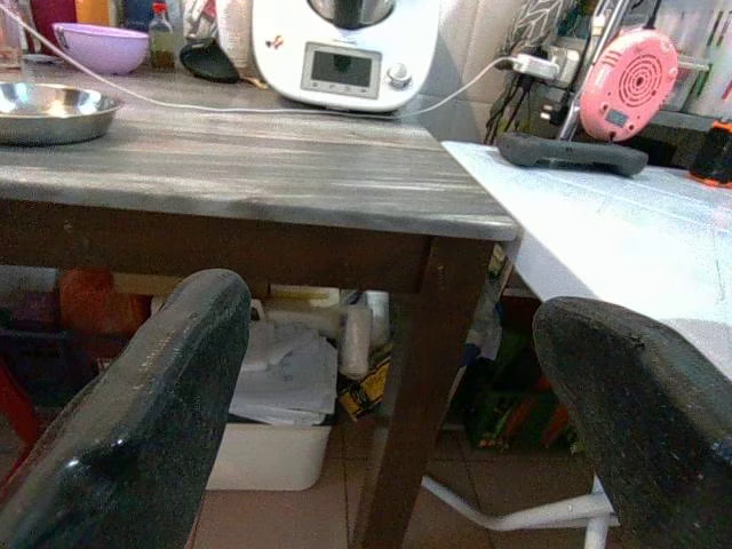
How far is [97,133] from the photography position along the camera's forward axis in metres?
0.439

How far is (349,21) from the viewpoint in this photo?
0.718 metres

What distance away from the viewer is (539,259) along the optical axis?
1.266 feet

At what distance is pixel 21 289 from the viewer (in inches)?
37.57

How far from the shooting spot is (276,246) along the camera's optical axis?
389 millimetres

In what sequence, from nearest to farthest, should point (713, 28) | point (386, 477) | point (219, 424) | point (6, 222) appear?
point (219, 424), point (6, 222), point (386, 477), point (713, 28)

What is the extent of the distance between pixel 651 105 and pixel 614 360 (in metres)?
0.750

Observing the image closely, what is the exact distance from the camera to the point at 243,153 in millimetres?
478

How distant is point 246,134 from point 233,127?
0.112ft

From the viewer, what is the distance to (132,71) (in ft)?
2.662

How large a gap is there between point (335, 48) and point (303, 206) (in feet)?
1.476

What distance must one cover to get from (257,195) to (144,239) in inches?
3.88

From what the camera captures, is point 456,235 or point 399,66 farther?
point 399,66

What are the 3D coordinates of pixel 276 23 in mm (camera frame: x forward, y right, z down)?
(711, -143, -385)

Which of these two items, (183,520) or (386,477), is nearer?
(183,520)

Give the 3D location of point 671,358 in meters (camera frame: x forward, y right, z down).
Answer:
(0.070, 0.047, 0.013)

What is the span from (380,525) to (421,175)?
1.579ft

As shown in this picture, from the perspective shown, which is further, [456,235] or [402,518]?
[402,518]

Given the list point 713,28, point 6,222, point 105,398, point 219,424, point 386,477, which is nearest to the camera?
point 105,398

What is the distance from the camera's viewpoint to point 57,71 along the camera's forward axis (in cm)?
72.0

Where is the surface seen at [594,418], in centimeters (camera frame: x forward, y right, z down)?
(8.3, 4.1, 2.6)

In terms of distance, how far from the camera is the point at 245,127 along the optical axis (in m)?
0.581

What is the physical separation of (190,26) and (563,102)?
679mm
